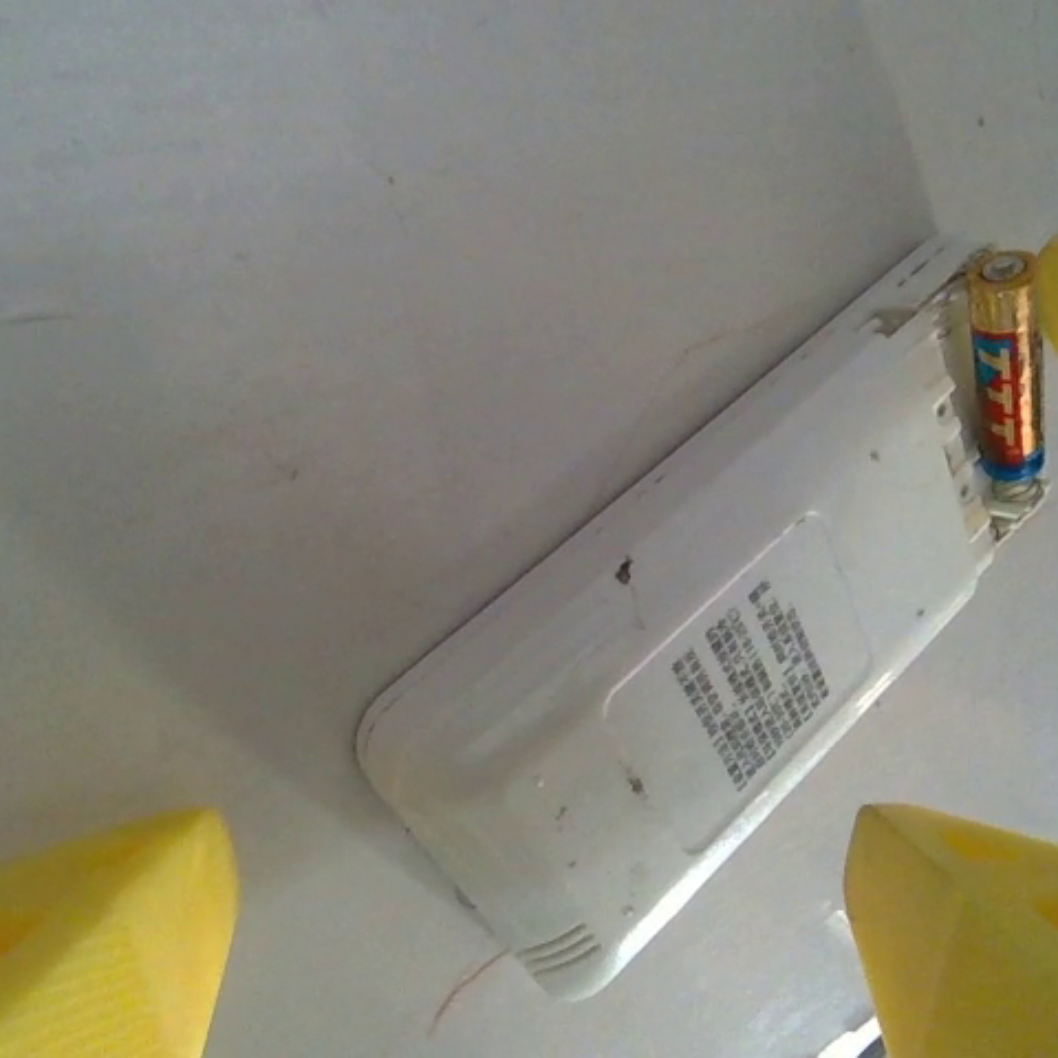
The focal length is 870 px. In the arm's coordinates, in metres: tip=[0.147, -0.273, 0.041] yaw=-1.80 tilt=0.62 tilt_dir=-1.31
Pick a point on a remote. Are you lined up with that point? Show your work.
Remote: at (571, 748)
Going straight down, the gripper lands at: (498, 816)
Offset right in the picture: about 0.010 m
Offset up in the picture: about 0.007 m
Picture right, in the arm's axes = (cos(yaw), sin(yaw)) = (cos(-1.80), sin(-1.80)) = (-0.227, -0.974)
Picture up, in the arm's axes = (-sin(yaw), cos(yaw)) = (0.974, -0.227)
Move = offset right * picture right + offset up * picture up = 0.010 * (-0.227, -0.974) + 0.007 * (0.974, -0.227) = (0.005, -0.011) m
Target = tip + move = (0.147, -0.273) + (0.005, -0.011) = (0.152, -0.284) m
Length of the move = sqrt(0.005^2 + (-0.011)^2) = 0.012 m
Lined up (within 0.02 m)? 0.012 < 0.02, so yes
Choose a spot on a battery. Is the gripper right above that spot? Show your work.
Battery: at (1001, 364)
Going straight down, the gripper lands at: (498, 816)
Offset right in the picture: about 0.085 m
Offset up in the picture: about 0.052 m
Picture right, in the arm's axes = (cos(yaw), sin(yaw)) = (cos(-1.80), sin(-1.80)) = (-0.227, -0.974)
Picture up, in the arm's axes = (-sin(yaw), cos(yaw)) = (0.974, -0.227)
Move = offset right * picture right + offset up * picture up = 0.085 * (-0.227, -0.974) + 0.052 * (0.974, -0.227) = (0.031, -0.095) m
Target = tip + move = (0.147, -0.273) + (0.031, -0.095) = (0.178, -0.368) m
Length of the move = sqrt(0.031^2 + (-0.095)^2) = 0.100 m
Lined up (within 0.02 m)? 0.100 >= 0.02, so no
